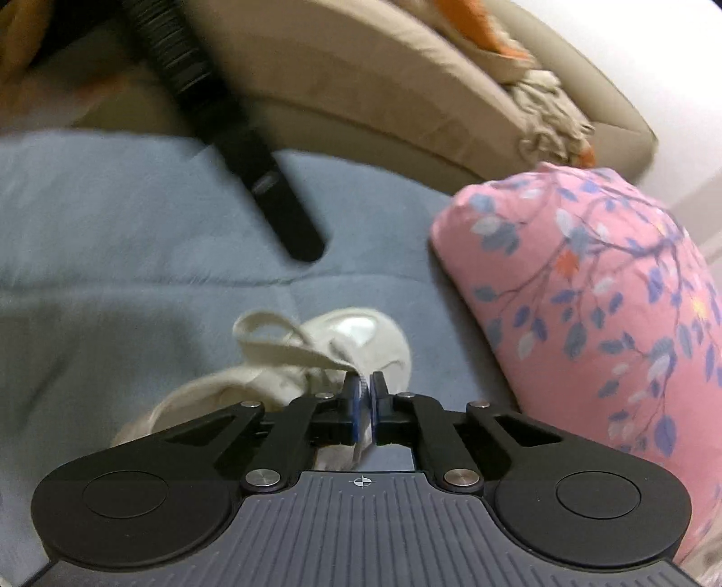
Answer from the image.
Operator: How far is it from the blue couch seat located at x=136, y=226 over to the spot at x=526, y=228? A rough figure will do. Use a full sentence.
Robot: A string stretched from the blue couch seat located at x=136, y=226 to the spot at x=526, y=228 would measure 38 cm.
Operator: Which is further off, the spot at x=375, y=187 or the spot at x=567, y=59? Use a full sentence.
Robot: In terms of distance to the camera, between the spot at x=375, y=187 and the spot at x=567, y=59 the larger belongs to the spot at x=567, y=59.
